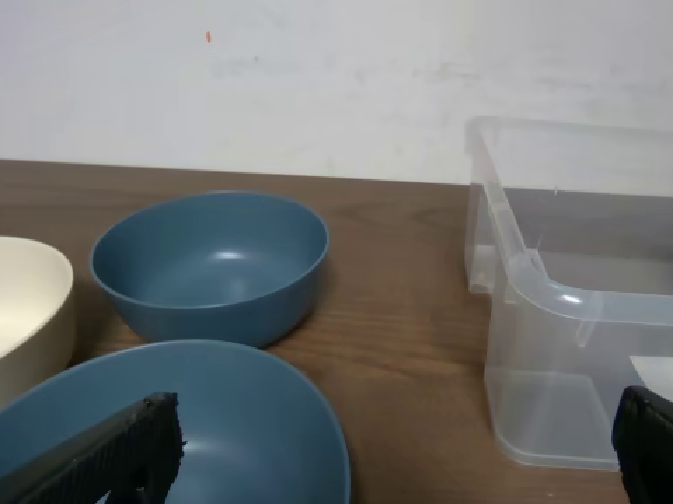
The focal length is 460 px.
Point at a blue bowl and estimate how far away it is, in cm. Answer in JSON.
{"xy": [206, 263], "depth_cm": 40.1}
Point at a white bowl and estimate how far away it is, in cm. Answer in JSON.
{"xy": [3, 275], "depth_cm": 33.3}
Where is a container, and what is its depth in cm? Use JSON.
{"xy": [599, 200], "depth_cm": 44.1}
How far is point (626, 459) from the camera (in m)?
0.084
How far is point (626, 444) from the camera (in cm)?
8.4
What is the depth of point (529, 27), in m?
0.506
